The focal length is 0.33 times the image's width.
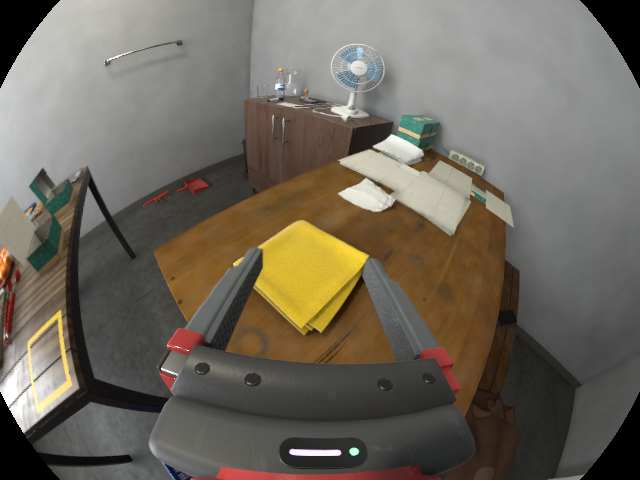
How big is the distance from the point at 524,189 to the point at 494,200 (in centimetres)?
31.5

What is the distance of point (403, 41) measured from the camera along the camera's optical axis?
0.71 m

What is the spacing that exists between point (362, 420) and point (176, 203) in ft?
6.64

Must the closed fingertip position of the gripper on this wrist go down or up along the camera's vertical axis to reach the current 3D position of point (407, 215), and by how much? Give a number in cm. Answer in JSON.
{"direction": "up", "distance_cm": 7.9}

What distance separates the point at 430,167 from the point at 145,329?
1625mm

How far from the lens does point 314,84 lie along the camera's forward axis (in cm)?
123.7

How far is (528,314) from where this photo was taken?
0.88m

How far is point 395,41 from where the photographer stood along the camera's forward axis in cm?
73.8

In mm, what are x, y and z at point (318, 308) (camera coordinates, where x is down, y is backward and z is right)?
(95, -285, -2)

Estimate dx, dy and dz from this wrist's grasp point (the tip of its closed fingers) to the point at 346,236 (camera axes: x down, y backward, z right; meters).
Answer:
(-0.025, -0.253, 0.057)

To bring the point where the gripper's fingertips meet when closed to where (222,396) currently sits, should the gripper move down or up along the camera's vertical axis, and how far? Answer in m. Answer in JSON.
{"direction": "down", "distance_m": 0.021}

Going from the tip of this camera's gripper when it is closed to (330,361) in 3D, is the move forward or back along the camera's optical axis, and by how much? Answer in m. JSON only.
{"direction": "forward", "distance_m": 0.086}

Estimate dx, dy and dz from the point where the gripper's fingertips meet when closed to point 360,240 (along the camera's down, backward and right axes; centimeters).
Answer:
(-1.7, -24.9, 8.5)

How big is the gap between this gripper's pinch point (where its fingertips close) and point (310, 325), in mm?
148

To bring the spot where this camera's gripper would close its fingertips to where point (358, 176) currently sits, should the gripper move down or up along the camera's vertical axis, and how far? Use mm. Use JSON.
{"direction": "up", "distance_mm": 204}

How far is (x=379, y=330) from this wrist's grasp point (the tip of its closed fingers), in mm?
194

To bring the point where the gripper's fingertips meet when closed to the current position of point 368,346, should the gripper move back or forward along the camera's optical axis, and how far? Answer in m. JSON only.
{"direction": "forward", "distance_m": 0.105}

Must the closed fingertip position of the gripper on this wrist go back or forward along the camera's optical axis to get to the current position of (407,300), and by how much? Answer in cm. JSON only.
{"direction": "back", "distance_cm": 5.7}

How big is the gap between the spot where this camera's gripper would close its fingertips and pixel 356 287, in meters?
0.19

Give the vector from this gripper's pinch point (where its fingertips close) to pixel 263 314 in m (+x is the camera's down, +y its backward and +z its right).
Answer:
(0.090, -0.124, -0.078)
